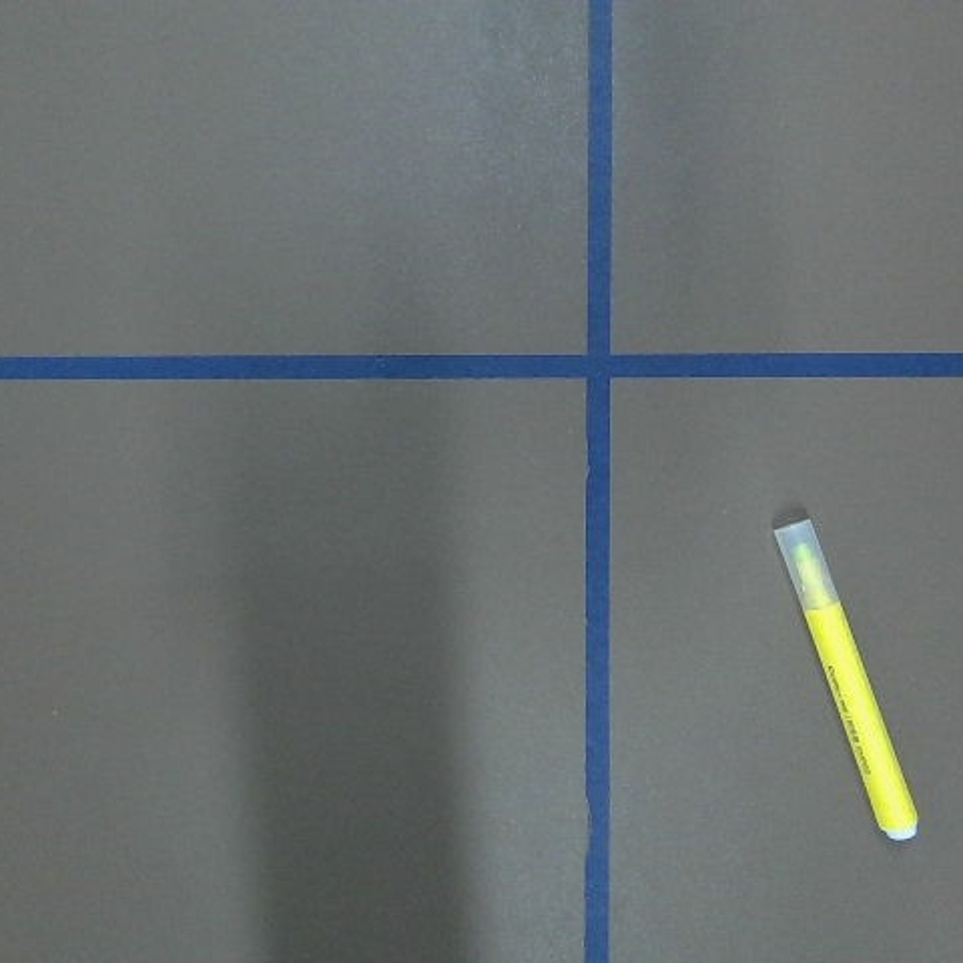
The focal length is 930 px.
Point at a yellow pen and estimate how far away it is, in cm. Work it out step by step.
Pixel: (843, 677)
Endpoints: (792, 521), (904, 838)
Span in the image = sqrt((904 - 792)^2 + (838 - 521)^2) = 336 px
True span: about 13.5 cm
Depth = focal length * true span / span in the image = 930 * 13.5 / 336 = 37.4 cm
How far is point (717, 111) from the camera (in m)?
0.395
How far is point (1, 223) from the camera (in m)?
0.406
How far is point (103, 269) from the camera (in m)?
0.403
